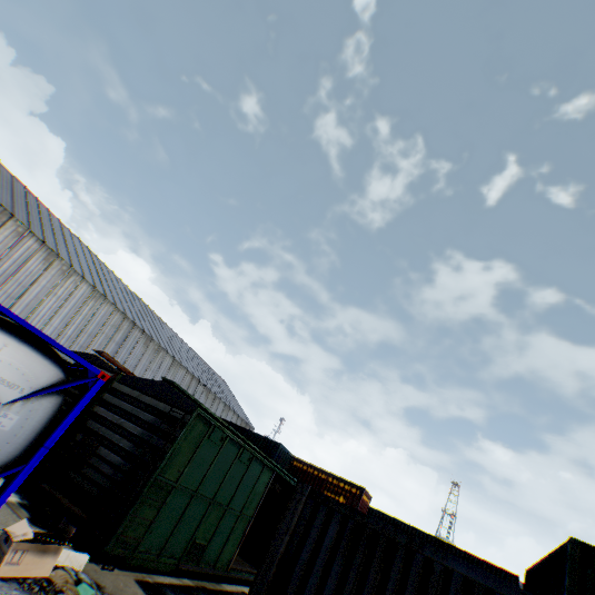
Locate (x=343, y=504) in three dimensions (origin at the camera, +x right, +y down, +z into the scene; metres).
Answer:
(0.85, 3.82, 6.43)

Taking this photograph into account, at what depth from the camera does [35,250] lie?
3081cm

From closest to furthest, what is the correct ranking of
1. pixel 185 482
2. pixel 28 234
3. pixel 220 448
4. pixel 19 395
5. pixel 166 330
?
1. pixel 19 395
2. pixel 185 482
3. pixel 220 448
4. pixel 28 234
5. pixel 166 330

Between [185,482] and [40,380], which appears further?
[185,482]

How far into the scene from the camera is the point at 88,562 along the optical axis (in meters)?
7.28

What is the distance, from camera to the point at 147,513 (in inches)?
317

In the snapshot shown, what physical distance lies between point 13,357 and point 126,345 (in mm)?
35176

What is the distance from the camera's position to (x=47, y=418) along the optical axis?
21.8 ft

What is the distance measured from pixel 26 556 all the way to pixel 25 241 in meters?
31.7

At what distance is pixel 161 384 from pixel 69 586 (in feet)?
14.9

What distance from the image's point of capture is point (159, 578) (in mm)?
8406

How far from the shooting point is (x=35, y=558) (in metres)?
5.46

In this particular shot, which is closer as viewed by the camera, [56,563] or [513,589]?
[513,589]

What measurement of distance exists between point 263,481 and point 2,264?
28.6 metres

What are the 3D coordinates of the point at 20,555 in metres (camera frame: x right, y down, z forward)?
(-4.00, 3.76, 5.33)

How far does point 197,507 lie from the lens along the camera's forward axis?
9356 mm

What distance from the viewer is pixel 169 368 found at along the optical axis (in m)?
43.5

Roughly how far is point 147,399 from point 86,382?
282cm

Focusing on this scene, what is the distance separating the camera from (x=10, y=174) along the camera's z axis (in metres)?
37.5

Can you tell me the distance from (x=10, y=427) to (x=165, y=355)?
1533 inches

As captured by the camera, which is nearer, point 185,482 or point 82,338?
point 185,482

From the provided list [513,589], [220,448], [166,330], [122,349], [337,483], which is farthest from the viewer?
[166,330]

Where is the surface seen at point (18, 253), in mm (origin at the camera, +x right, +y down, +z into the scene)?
(-22034, -3448, 29725)
